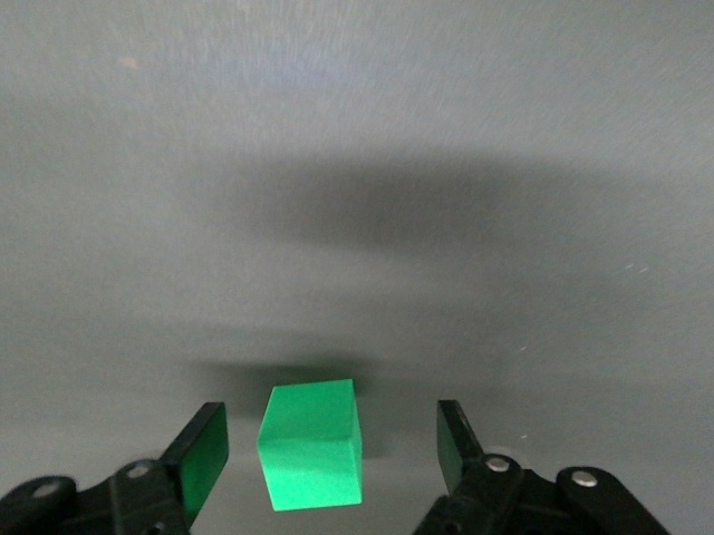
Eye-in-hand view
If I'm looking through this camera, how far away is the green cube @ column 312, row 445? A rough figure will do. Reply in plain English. The green cube @ column 312, row 445 appears at a camera distance of 15 centimetres.
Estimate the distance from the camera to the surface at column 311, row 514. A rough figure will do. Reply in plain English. The distance from the camera to the surface at column 311, row 514 comes out to 20 centimetres.
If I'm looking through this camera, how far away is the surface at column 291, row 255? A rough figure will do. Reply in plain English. From where the picture was taken, the surface at column 291, row 255 is about 16 centimetres away.
